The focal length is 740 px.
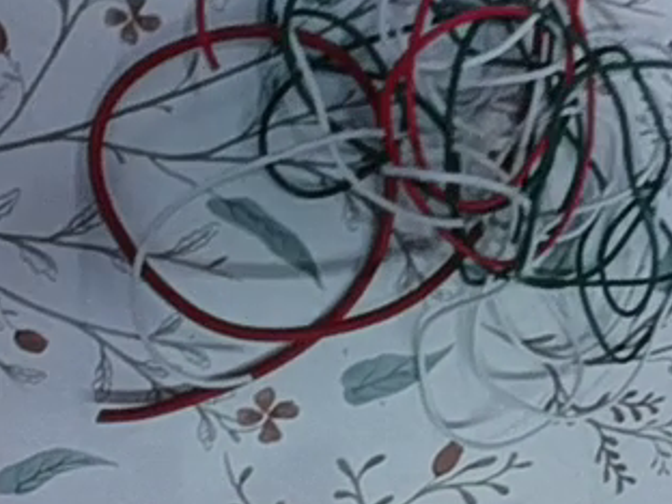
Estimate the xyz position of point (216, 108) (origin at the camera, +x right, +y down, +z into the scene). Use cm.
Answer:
(-2.9, -3.4, 17.0)

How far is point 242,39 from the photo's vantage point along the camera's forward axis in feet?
0.56

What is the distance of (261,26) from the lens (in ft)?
0.54

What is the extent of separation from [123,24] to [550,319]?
0.14 meters

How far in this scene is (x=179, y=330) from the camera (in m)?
0.18

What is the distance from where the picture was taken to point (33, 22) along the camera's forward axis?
0.16 meters

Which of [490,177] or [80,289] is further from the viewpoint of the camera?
[490,177]

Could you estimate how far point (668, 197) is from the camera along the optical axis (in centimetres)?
21.0

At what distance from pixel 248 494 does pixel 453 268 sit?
80mm

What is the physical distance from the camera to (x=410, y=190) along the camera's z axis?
179 mm

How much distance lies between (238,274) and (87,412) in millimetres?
51

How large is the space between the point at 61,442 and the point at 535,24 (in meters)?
0.16

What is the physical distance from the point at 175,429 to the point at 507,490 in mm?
100

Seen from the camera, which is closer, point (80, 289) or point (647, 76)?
point (80, 289)

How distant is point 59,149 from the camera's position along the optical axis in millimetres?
162

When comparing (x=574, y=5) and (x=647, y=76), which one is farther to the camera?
(x=647, y=76)

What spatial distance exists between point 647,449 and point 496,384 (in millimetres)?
67

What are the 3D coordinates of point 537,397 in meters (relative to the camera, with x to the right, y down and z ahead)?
(0.059, 0.043, 0.207)

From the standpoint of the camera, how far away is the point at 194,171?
0.562ft

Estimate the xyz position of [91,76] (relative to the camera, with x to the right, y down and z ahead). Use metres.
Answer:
(-0.057, -0.040, 0.161)

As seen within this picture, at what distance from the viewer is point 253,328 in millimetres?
174
